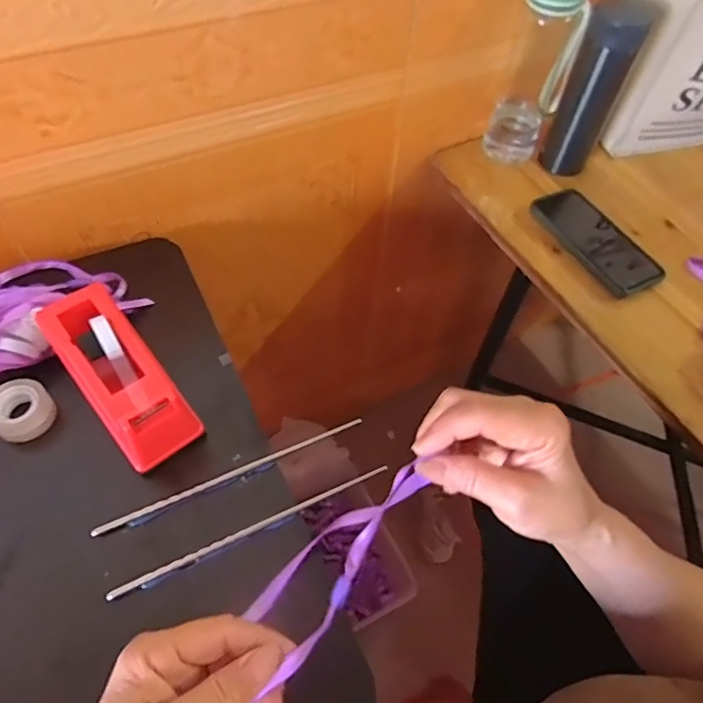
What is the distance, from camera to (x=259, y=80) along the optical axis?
52.3cm

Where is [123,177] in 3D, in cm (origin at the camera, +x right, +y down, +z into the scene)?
(-23.4, -17.9, 53.8)

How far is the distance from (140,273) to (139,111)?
0.515 feet

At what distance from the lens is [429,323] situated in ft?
4.041

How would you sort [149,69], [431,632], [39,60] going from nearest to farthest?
[39,60], [149,69], [431,632]

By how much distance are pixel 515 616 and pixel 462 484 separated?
1.547 ft

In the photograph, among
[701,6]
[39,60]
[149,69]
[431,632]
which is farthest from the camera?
[431,632]

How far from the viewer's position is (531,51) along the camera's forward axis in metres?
0.649

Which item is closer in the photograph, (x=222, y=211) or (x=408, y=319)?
(x=222, y=211)

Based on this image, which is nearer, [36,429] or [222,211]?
[36,429]

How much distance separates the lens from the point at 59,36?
16.32 inches

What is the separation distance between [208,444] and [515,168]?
542mm

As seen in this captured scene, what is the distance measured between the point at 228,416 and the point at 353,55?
0.403 m

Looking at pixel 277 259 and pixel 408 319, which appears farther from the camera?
pixel 408 319

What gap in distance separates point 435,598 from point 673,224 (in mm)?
889

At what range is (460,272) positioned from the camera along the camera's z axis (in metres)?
1.158

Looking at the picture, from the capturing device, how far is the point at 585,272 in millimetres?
612

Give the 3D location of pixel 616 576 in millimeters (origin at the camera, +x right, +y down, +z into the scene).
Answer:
(170, 145, 338)

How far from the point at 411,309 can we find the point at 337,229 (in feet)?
1.487

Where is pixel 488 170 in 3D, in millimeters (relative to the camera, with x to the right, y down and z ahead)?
(187, -247, 716)

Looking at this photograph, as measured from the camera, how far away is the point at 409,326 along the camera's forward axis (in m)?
1.213

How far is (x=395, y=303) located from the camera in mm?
1151

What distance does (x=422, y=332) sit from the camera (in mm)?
1238
